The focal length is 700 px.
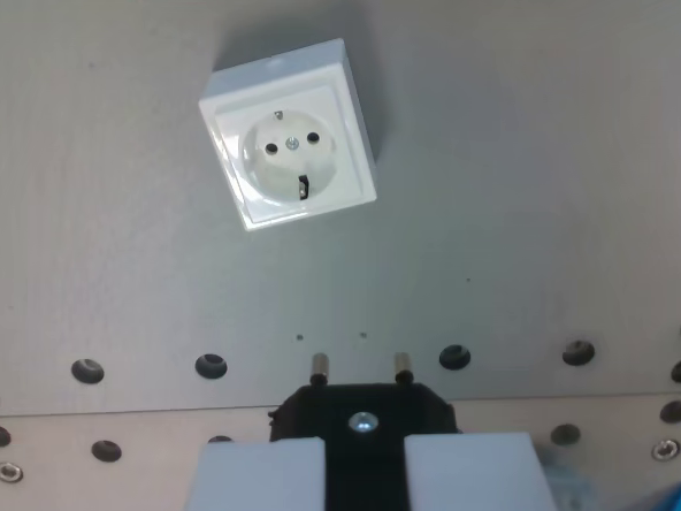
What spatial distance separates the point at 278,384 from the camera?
405mm

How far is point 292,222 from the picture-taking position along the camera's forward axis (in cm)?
35.9

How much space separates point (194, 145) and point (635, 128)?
212mm

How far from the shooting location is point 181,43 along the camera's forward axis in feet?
1.047

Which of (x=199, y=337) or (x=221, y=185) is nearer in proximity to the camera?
(x=221, y=185)

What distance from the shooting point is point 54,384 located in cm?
40.3

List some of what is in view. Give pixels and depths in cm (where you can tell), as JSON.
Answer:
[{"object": "black plug", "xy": [364, 419]}, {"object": "grey plate", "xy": [529, 191], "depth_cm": 35.3}]

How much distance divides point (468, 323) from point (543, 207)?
3.02 inches

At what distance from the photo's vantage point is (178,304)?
1.245 ft

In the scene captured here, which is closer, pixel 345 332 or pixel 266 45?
pixel 266 45

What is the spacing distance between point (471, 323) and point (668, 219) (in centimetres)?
11.5

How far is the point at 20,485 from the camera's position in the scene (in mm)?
439

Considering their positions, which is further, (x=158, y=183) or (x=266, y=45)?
(x=158, y=183)

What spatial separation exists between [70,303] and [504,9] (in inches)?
10.38

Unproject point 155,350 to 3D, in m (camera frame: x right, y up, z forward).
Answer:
(-0.104, -0.053, 0.393)

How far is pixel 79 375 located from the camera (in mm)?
400

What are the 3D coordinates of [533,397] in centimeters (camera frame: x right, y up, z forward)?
(11.4, -8.4, 41.2)

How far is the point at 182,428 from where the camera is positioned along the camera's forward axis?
0.419 m
